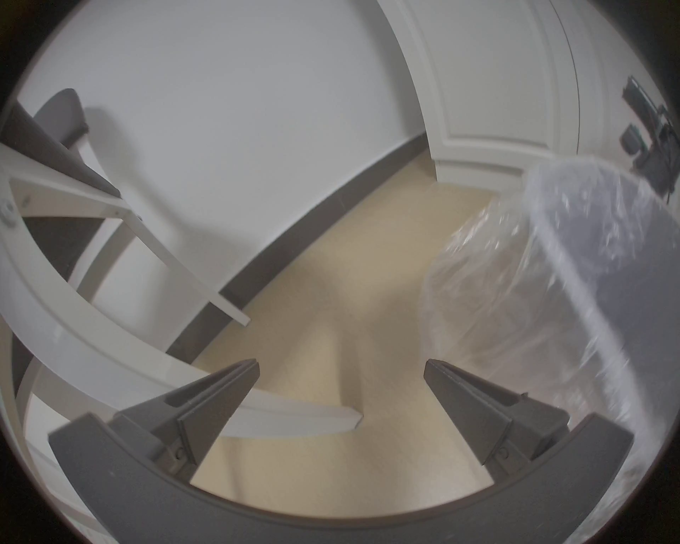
**Question:** nearer the camera? pixel (339,184) or pixel (374,255)
**Answer:** Pixel (374,255) sits closer.

**Question:** How far does the camera sit from pixel (368,137)?
**Answer:** It's roughly 54.7 centimetres from the lens.

**Question:** Measure the straight-line distance from pixel (339,184) to pixel (368,137).
**Answer:** Somewhere around 21.4 centimetres.

**Question:** Looking at this photo, would you say pixel (266,272) is nearer to the camera than pixel (367,388)? Answer yes or no.
**Answer:** no

**Question:** Between pixel (316,387) and pixel (371,142), how much farther out is the latter?
**Answer:** Pixel (371,142) sits 28.0 centimetres further back.

